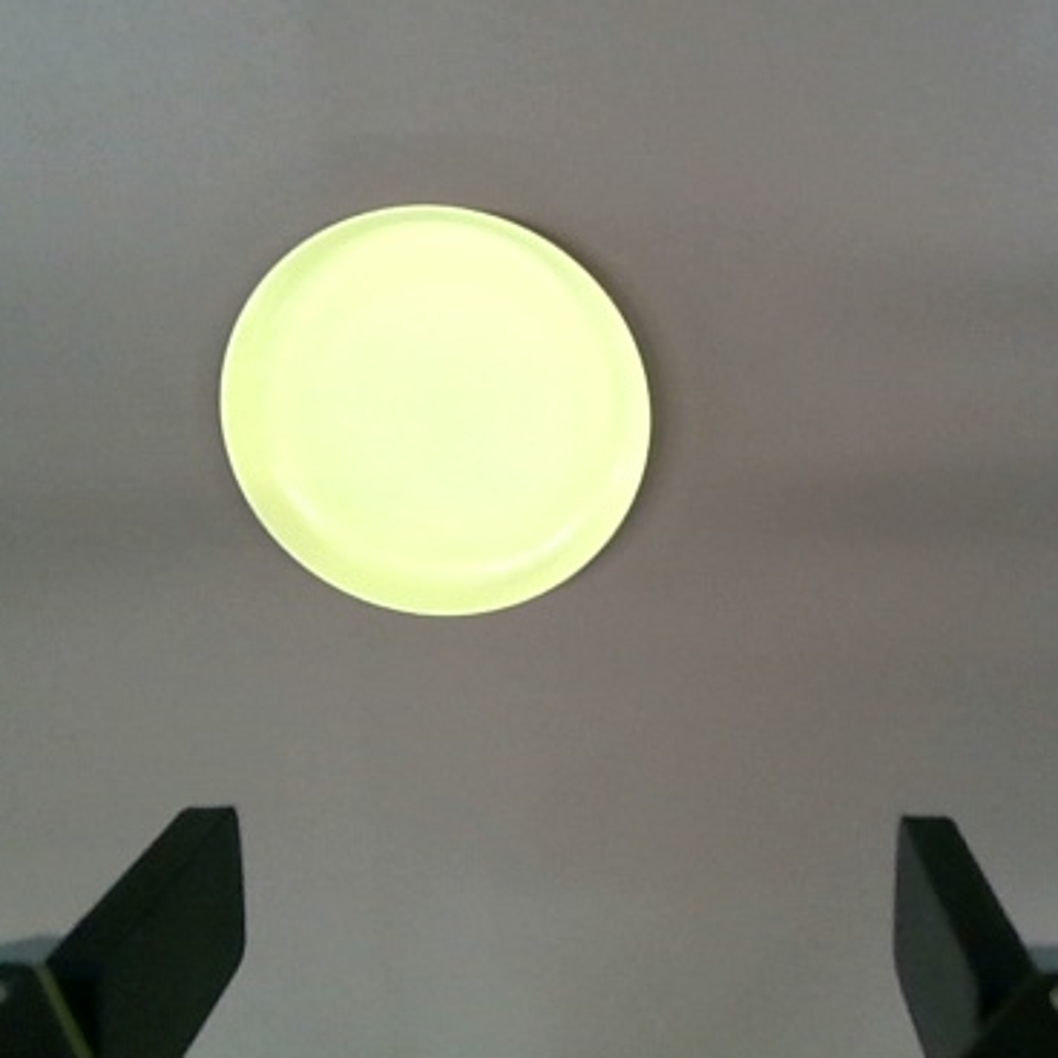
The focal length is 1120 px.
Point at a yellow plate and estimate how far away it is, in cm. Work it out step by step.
Pixel: (432, 389)
Opposite edges: (222, 409), (648, 409)
Apparent size = 648 - 222 = 426 px
Actual size: about 18.6 cm
Depth = focal length * actual size / apparent size = 1120 * 18.6 / 426 = 48.9 cm
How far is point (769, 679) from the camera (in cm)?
54.2
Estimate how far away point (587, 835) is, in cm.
56.9
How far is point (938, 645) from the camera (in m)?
0.538
